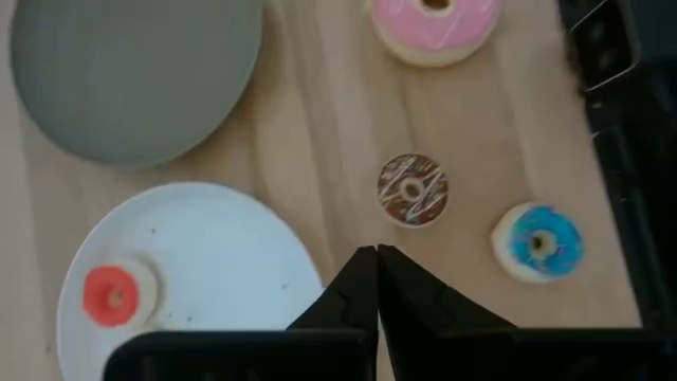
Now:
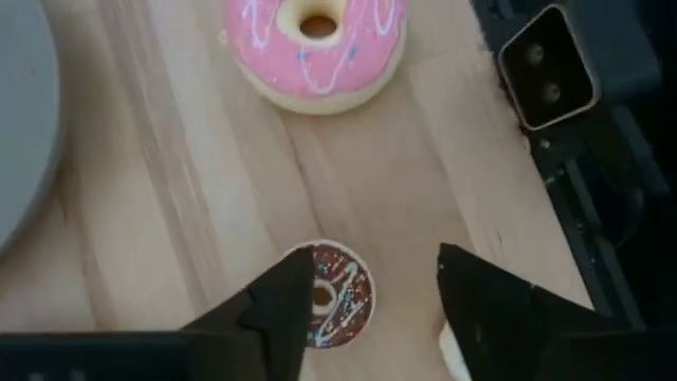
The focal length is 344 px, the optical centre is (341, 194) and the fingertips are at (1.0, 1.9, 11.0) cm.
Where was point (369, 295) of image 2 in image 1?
[446, 192]
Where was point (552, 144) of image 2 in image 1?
[604, 104]
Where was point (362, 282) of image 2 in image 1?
[443, 182]
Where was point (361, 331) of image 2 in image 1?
[437, 217]
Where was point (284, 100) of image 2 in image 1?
[405, 51]
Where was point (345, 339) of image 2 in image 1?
[427, 219]
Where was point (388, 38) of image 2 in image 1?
[487, 14]
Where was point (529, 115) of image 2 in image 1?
[587, 79]
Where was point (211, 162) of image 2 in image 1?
[343, 94]
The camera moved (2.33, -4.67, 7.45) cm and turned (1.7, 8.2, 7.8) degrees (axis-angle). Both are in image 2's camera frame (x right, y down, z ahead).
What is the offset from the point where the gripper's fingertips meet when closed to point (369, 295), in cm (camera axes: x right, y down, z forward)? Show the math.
Match in image 1: (446, 192)
Lens distortion: small
Without the rotation = (446, 192) rotated by (-1.7, -8.2, -7.8) degrees = (394, 192)
Shift in y = 192 − 295 = -103 px
Pixels from centre = 192 − 194 = -2 px
Depth = (focal length × move down − pixels from centre × move ahead) / shift = (344 × (-4.67) − (-2) × 7.45) / (-103) = (-1606.48 − (-14.9)) / (-103) = -1591.58 / (-103) = 15.5 cm
Right of the camera = (x − centre x) × depth / focal length = (369 − 341) × 15.5 / 344 = 1.3 cm
Down from the camera = (y − centre y) × depth / focal length = (295 − 194) × 15.5 / 344 = 4.6 cm
From the fingertips = (right, down, depth) − fingertips = (1.3, 4.6, 15.5) − (1.0, 1.9, 11.0) = (0.3, 2.7, 4.5) cm
If I closed now, would that point be between the fingertips? no
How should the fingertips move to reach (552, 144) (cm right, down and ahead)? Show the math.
Match in image 1: (604, 104)
Lens distortion: small
Without the rotation = (604, 104) rotated by (-1.7, -8.2, -7.8) degrees = (520, 94)
Shift in y = 94 − 144 = -50 px
Pixels from centre = 94 − 194 = -100 px
Depth = (focal length × move down − pixels from centre × move ahead) / shift = (344 × (-4.67) − (-100) × 7.45) / (-50) = (-1606.48 − (-745)) / (-50) = -861.48 / (-50) = 17.2 cm
Right of the camera ≈ 10.7 cm
Down from the camera ≈ -2.5 cm
From the fingertips = (right, down, depth) − fingertips = (10.7, -2.5, 17.2) − (1.0, 1.9, 11.0) = (9.7, -4.4, 6.2) cm
If I closed now, would that point be between the fingertips? no
